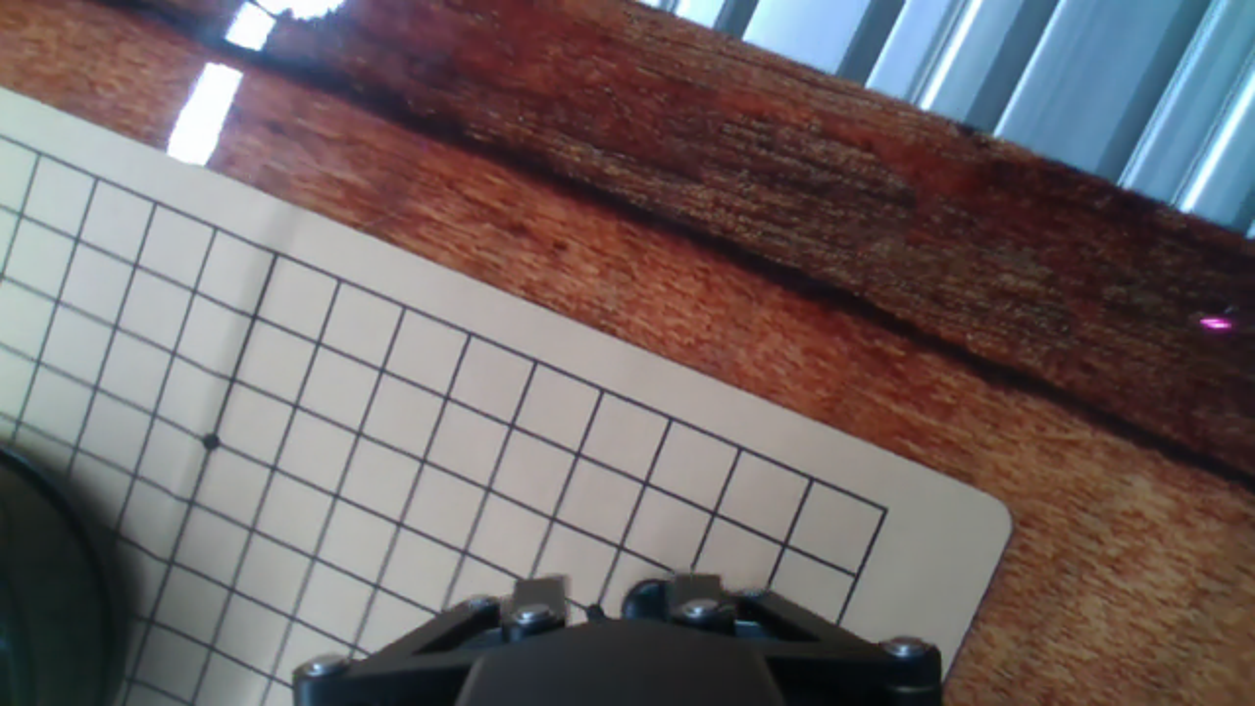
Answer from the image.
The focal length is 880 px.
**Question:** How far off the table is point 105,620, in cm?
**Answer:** around 1.5 centimetres

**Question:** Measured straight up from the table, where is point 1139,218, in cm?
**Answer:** around 0.0 centimetres

